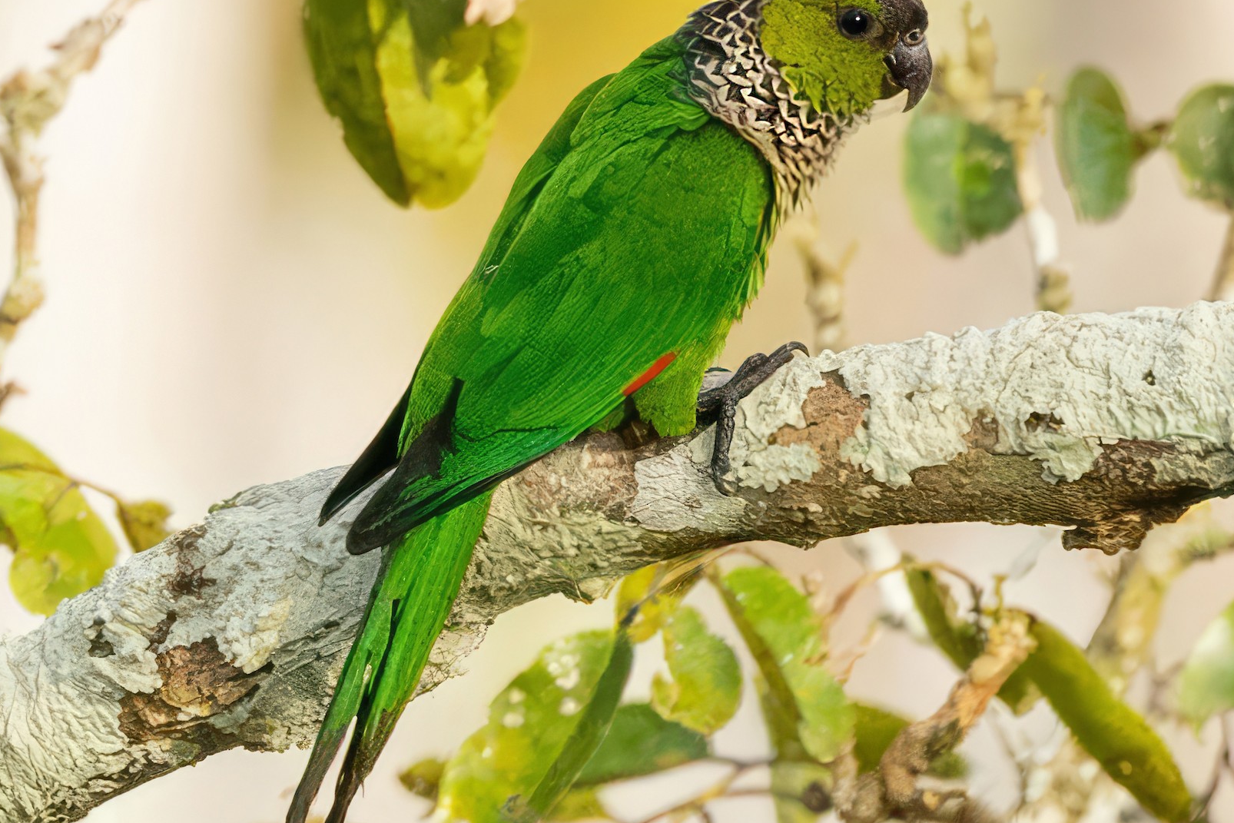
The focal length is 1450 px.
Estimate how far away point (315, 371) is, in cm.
38.8
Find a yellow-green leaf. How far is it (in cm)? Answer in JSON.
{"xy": [1106, 724], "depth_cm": 35.7}
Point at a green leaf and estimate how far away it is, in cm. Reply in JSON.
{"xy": [523, 761], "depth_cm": 35.4}
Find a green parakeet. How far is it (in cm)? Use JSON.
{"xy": [608, 295], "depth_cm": 26.4}
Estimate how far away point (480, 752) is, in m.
0.35
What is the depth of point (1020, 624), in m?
0.36
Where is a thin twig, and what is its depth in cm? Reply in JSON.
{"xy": [27, 166], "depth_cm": 38.9}
